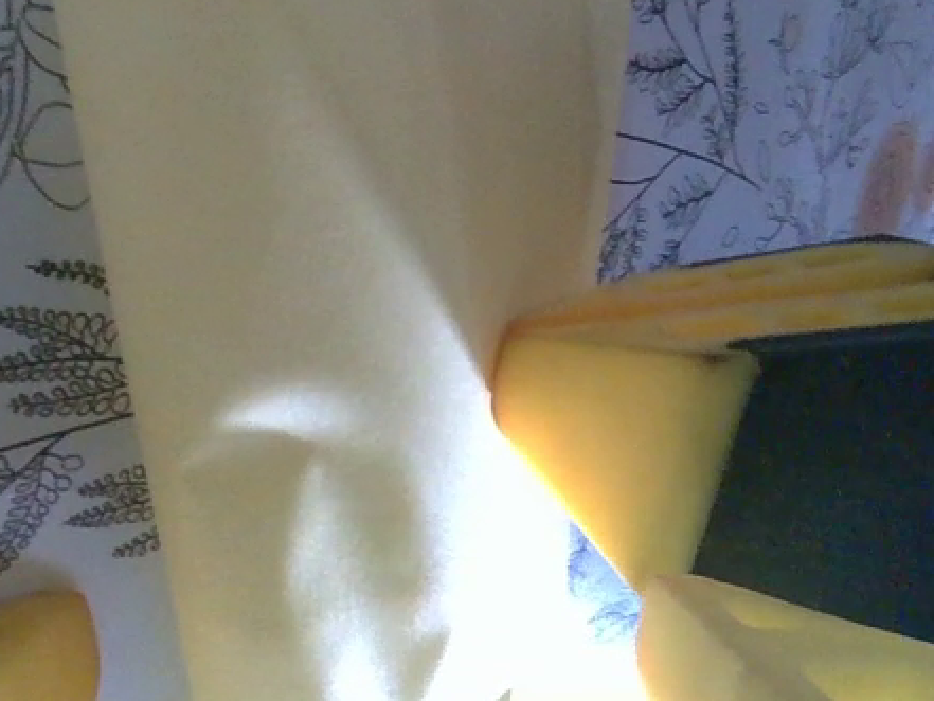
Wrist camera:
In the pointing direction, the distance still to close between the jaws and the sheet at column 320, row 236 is 1 in.
